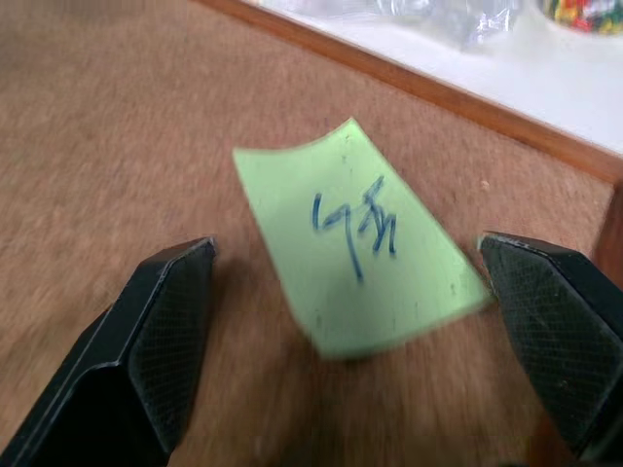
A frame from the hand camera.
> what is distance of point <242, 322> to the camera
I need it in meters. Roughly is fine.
0.10 m
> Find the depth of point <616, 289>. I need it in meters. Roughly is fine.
0.07 m
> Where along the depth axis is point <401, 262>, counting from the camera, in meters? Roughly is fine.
0.11 m
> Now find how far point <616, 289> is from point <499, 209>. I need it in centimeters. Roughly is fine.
7 cm
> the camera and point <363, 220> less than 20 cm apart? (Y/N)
Y
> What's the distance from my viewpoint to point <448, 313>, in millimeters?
101 mm
